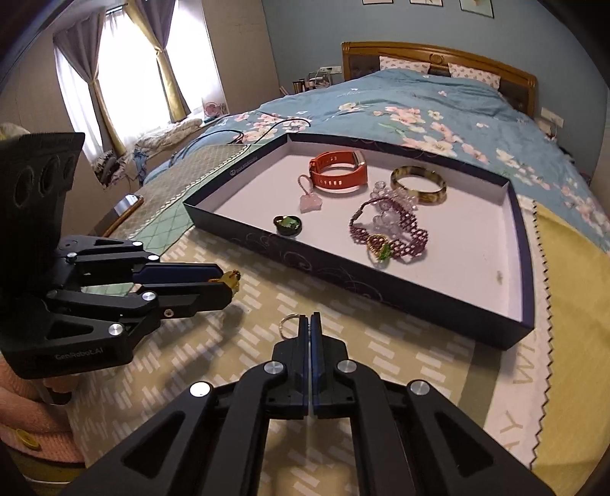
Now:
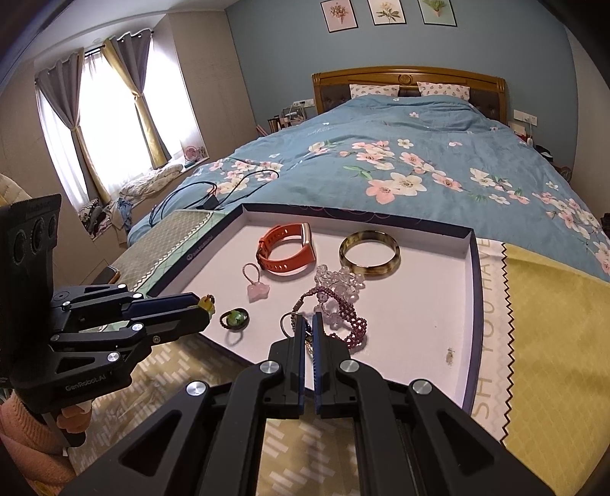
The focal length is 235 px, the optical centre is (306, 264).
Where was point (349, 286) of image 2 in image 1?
[406, 204]
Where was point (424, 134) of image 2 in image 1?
[452, 111]
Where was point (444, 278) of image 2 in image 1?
[486, 216]
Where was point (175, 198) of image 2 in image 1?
[199, 144]
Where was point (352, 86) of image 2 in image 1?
[382, 58]
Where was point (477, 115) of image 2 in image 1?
[505, 104]
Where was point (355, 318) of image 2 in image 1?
[416, 228]
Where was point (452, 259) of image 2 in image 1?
[491, 204]
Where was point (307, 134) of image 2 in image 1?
[336, 96]
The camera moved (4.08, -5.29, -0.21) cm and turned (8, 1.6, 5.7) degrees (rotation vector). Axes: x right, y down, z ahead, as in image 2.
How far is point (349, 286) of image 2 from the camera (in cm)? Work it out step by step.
Same point in image 1: (406, 204)
Lens distortion: too large to triangulate
Estimated depth ~ 19.7 cm
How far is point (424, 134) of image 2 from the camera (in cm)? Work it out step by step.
Same point in image 1: (452, 111)
Lens distortion: too large to triangulate
Estimated depth ~ 83.6 cm
